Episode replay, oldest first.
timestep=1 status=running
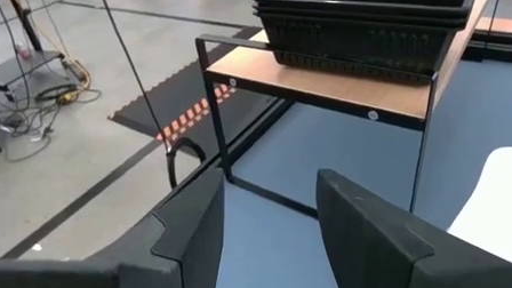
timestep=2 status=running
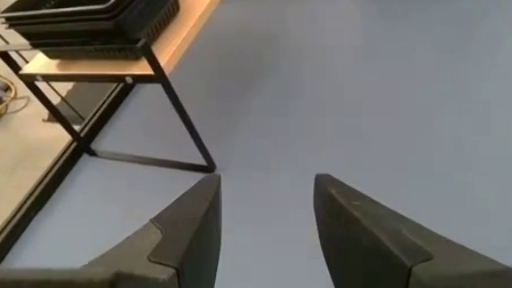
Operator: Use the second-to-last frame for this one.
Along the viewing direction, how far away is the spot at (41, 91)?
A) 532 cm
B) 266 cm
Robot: B)
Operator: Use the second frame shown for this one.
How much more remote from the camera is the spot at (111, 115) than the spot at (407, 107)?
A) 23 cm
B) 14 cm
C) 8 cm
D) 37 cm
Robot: B)
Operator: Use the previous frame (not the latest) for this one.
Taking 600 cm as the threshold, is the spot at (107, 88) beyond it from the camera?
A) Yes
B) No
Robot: B)
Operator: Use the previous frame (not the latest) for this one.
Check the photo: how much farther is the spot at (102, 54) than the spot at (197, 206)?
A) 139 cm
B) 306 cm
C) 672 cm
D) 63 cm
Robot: B)
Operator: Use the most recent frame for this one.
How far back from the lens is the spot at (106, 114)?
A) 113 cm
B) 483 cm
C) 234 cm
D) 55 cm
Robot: D)
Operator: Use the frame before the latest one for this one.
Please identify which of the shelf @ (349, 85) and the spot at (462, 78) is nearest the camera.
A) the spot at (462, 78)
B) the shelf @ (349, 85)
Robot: B)
